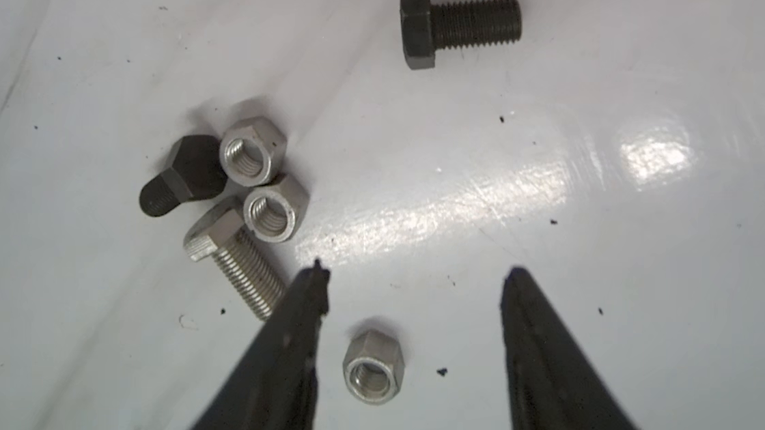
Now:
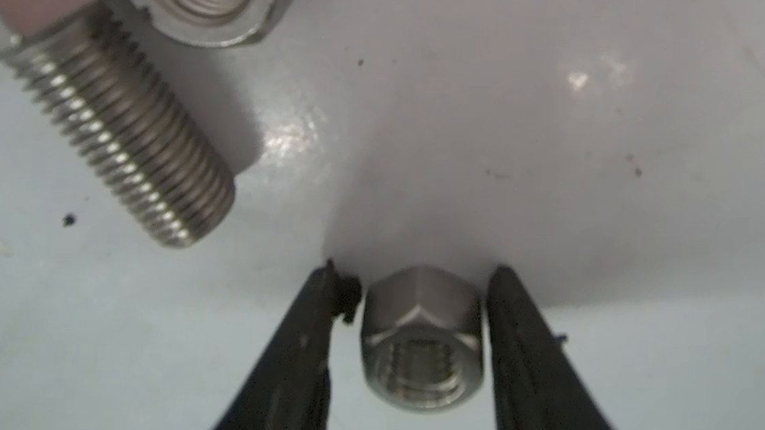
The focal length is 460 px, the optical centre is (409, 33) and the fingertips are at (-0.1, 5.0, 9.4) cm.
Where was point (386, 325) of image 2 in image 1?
[355, 358]
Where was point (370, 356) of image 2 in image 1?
[346, 372]
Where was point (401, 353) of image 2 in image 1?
[365, 376]
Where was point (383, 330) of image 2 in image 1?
[353, 360]
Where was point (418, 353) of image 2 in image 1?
[370, 374]
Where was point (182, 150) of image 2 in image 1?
[266, 280]
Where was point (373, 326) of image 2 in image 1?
[350, 358]
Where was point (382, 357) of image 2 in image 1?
[356, 376]
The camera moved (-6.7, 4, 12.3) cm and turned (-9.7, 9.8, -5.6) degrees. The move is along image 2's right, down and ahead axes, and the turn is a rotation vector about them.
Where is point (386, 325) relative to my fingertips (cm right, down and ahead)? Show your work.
Same point in image 1: (355, 358)
Lens distortion: small
Without the rotation = (355, 358) rotated by (9.7, -9.8, 5.6) degrees = (256, 253)
Parallax in x = 256 - 386 = -130 px
Pixels from centre = 256 - 409 = -153 px
Depth = (focal length * move right - pixels from centre * move ahead) / parallax = (460 * (-6.7) - (-153) * 12.3) / (-130) = (-3082 - (-1881.9)) / (-130) = -1200.1 / (-130) = 9.2 cm
Right of the camera ≈ -0.5 cm
Down from the camera ≈ 5.5 cm
Offset = (right, down, depth) - fingertips = (-0.5, 5.5, 9.2) - (-0.1, 5.0, 9.4) = (-0.4, 0.5, -0.2) cm
Between the fingers? yes
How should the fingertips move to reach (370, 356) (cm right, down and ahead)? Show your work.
Same point in image 1: (346, 372)
Lens distortion: small
Without the rotation = (346, 372) rotated by (9.7, -9.8, 5.6) degrees = (246, 265)
Parallax in x = 246 - 370 = -124 px
Pixels from centre = 246 - 409 = -163 px
Depth = (focal length * move right - pixels from centre * move ahead) / parallax = (460 * (-6.7) - (-163) * 12.3) / (-124) = (-3082 - (-2004.9)) / (-124) = -1077.1 / (-124) = 8.7 cm
Right of the camera ≈ -0.7 cm
Down from the camera ≈ 5.7 cm
Offset = (right, down, depth) - fingertips = (-0.7, 5.7, 8.7) - (-0.1, 5.0, 9.4) = (-0.6, 0.7, -0.7) cm
Between the fingers? yes
